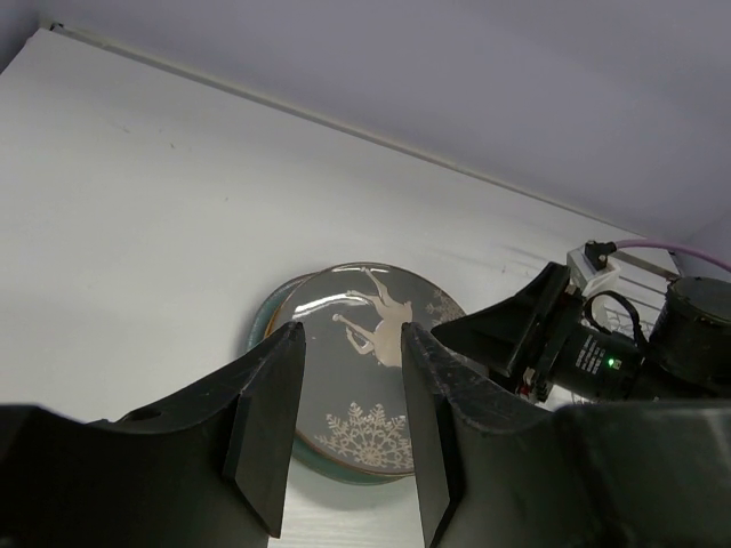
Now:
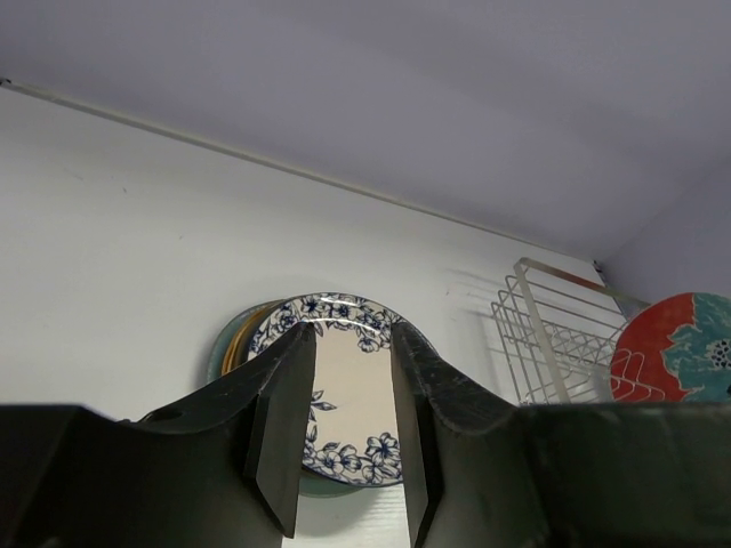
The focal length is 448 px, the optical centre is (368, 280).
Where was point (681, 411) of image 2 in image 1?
on the gripper
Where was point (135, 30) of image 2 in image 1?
out of view
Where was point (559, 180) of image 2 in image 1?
[639, 153]
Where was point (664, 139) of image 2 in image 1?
out of view
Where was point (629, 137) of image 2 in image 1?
out of view
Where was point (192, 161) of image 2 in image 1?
[242, 116]
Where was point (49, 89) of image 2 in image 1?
[102, 35]
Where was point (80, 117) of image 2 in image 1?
[131, 65]
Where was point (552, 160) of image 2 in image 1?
[635, 129]
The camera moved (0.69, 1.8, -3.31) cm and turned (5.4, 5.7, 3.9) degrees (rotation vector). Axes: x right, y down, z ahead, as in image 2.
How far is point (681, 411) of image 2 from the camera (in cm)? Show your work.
In image 1: it moves with the camera, so can't triangulate
Depth ≈ 3.4 cm
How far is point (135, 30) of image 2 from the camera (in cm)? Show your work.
In image 1: out of view, so can't triangulate
Depth ≈ 56.1 cm
